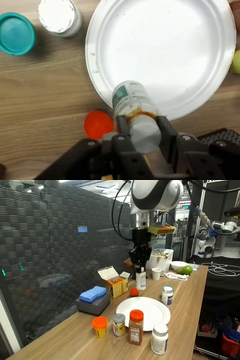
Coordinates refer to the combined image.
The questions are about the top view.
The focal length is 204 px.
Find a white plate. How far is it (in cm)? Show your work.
Location: (162, 53)
Opposite edges: (85, 60), (232, 60)
Size in pixels = 232 - 85 = 147 px
Real size ≈ 21.9 cm
Distance = focal length * real size / size in pixels = 204 * 21.9 / 147 = 30.4 cm
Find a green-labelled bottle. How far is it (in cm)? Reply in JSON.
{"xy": [130, 96], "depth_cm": 18.8}
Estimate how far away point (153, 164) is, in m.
0.38
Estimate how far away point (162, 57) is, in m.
0.32
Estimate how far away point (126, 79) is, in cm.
32.5
